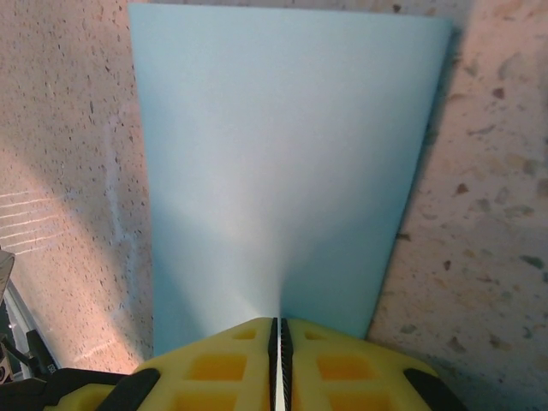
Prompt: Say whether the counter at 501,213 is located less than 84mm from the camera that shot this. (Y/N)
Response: Y

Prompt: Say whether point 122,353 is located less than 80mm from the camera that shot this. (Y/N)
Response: N

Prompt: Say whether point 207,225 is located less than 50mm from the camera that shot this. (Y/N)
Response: N

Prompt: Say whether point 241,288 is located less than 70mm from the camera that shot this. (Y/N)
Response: N

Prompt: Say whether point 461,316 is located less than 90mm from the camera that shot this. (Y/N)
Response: Y

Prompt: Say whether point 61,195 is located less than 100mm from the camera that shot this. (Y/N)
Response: N

